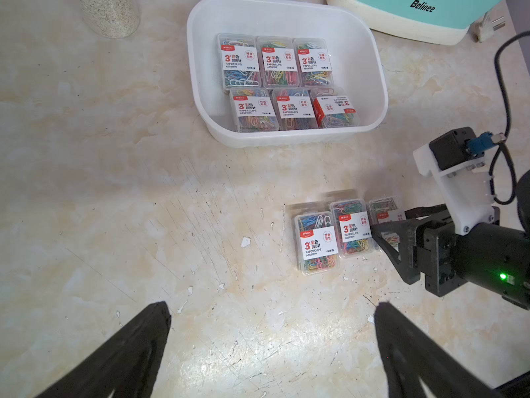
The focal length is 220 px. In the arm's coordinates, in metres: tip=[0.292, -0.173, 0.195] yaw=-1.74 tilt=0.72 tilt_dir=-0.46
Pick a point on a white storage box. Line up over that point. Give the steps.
White storage box: at (291, 138)
Going straight down, the gripper lands at: (230, 270)
Error right in the image ≈ 0.062 m
Error up in the image ≈ 0.141 m
Image right, in the arm's axes = (cos(yaw), sin(yaw)) = (cos(-1.74), sin(-1.74)) = (-0.168, -0.986)
Image up, in the arm's axes = (-sin(yaw), cos(yaw)) = (0.986, -0.168)
Move = error right × image right + error up × image up = 0.062 × (-0.168, -0.986) + 0.141 × (0.986, -0.168) = (0.129, -0.085) m
Goal = tip + move = (0.292, -0.173) + (0.129, -0.085) = (0.421, -0.258) m
Distance to move = √(0.129² + (-0.085)²) = 0.154 m
Lined up to begin with (within 0.02 m)? 0.154 ≥ 0.02, so no
